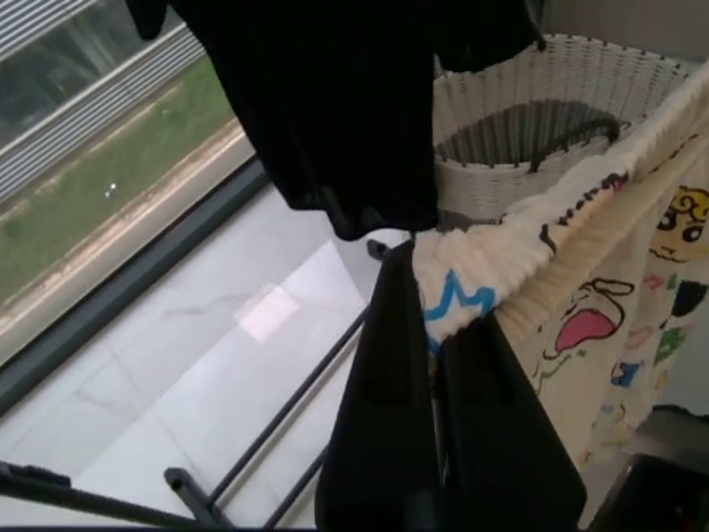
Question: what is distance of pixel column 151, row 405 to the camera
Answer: about 54.1 in

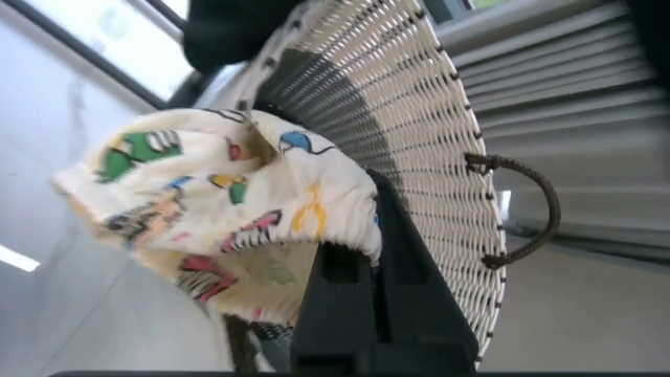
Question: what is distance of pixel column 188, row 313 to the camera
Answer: about 29.1 in

